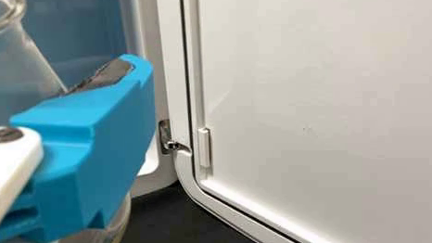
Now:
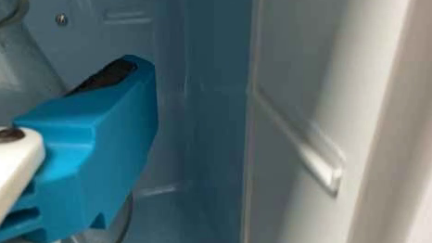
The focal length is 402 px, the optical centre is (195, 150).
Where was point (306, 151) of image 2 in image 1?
out of view
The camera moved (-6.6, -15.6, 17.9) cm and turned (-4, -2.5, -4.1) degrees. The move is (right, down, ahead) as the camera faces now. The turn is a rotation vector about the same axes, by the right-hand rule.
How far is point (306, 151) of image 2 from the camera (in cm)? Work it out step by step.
Match in image 1: out of view, so can't triangulate
Depth ≈ 13.3 cm
